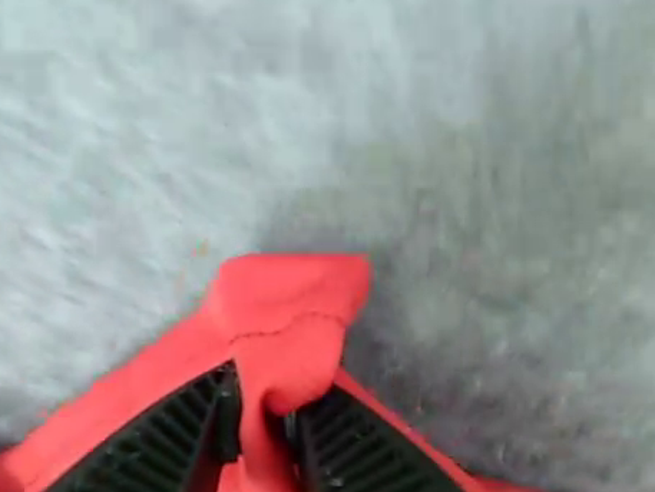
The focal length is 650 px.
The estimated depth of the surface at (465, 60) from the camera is 12.3 centimeters.
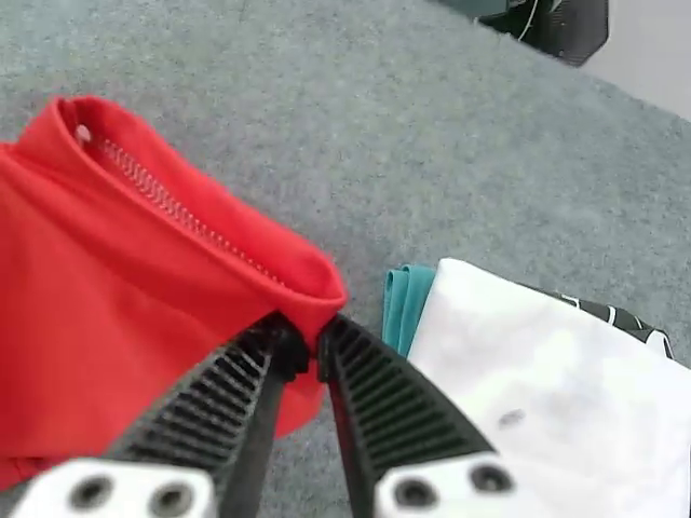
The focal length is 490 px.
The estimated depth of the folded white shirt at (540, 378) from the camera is 27.3 centimeters.
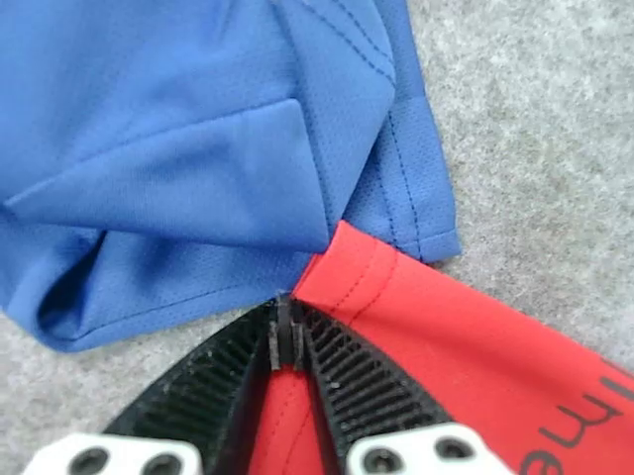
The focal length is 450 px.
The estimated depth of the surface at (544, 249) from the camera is 13.4 centimeters.
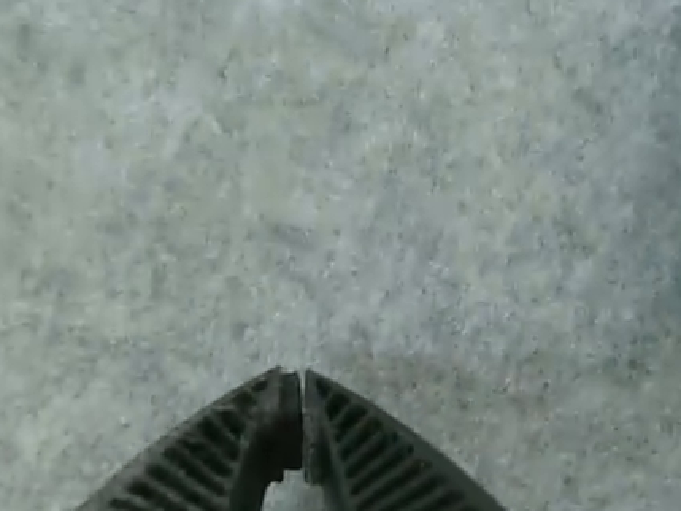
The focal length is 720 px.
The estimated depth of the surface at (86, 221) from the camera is 13.5 centimeters.
